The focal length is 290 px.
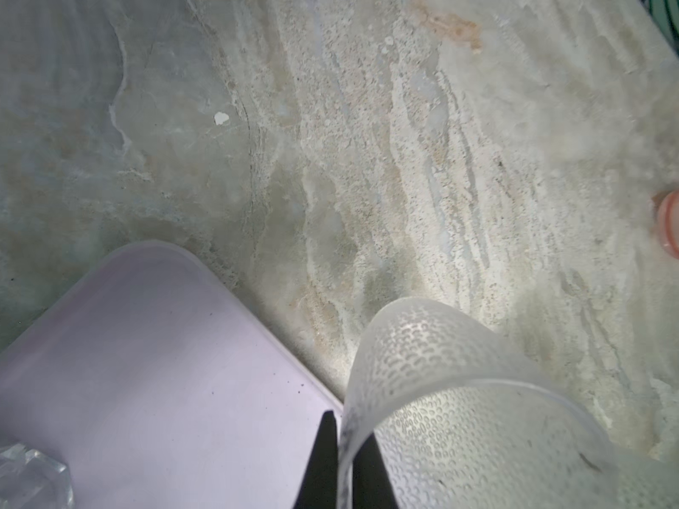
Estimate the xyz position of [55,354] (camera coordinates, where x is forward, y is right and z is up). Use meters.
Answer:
(0.154, -0.153, -0.051)

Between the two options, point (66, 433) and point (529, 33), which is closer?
point (66, 433)

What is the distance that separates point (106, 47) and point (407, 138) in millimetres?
188

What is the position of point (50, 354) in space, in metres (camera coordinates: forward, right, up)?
(0.154, -0.156, -0.050)

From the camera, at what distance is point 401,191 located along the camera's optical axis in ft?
0.63

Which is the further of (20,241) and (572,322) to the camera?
(572,322)

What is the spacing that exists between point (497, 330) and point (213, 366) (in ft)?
0.61

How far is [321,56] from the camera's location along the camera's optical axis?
0.19 meters

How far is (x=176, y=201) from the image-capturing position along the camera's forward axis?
0.17 meters

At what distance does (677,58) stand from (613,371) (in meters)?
0.24

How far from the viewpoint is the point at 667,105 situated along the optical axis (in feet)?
0.76

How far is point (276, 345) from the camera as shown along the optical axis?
171mm

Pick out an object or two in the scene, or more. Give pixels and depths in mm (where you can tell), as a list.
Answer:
- tray (138,352): 160 mm
- frosted cup (447,423)
- table (380,154): 192 mm

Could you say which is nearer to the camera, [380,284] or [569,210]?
[380,284]

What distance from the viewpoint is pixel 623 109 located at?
0.736 ft

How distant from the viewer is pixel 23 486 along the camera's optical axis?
0.485 ft

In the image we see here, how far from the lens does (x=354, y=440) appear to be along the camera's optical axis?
0.08 meters

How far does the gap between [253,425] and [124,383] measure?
7.5cm
